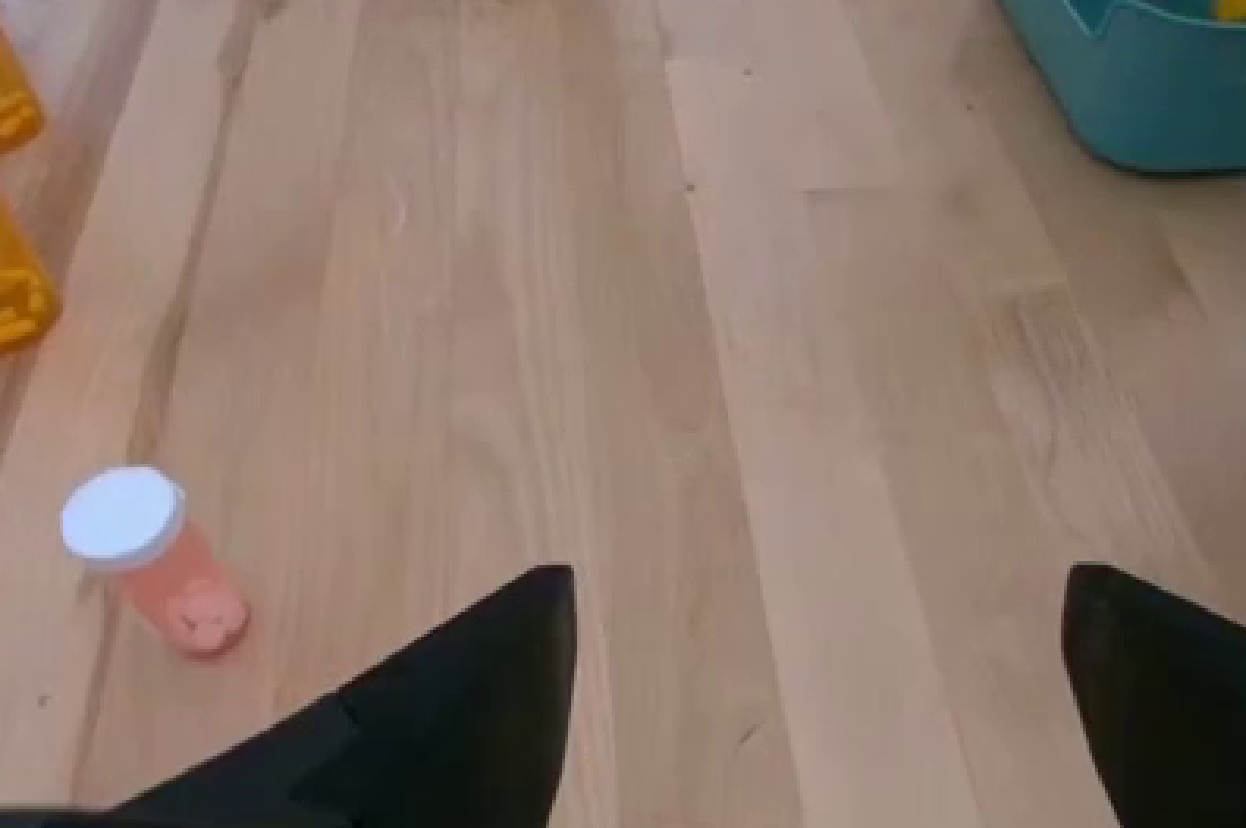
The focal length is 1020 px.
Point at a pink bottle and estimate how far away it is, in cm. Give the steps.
Position in the image: (133, 537)
Edges: (126, 598), (192, 527)
Span in pixels = √((192 − 126)² + (598 − 527)²) = 97 px
True span ≈ 2.4 cm
Distance from the camera = focal length × true span ÷ span in pixels = 1020 × 2.4 ÷ 97 = 25.2 cm
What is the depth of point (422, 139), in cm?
42.7
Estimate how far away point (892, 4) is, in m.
0.505
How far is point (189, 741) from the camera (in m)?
0.273
